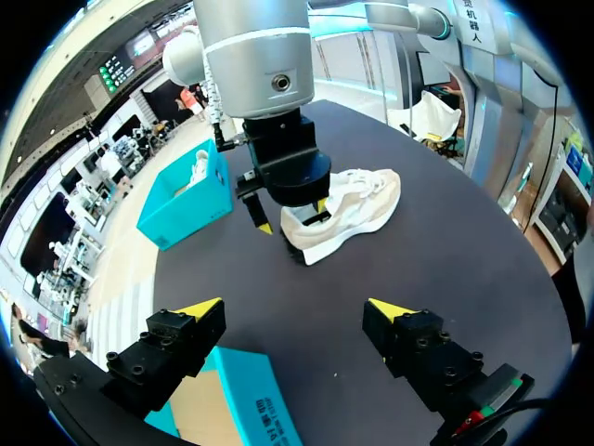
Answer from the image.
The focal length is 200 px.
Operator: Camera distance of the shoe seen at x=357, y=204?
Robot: 33.5 cm
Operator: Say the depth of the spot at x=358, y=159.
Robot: 54.1 cm
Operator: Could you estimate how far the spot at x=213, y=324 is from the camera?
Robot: 8.2 cm
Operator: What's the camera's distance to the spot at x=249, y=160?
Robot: 73.4 cm
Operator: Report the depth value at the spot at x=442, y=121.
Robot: 103.4 cm
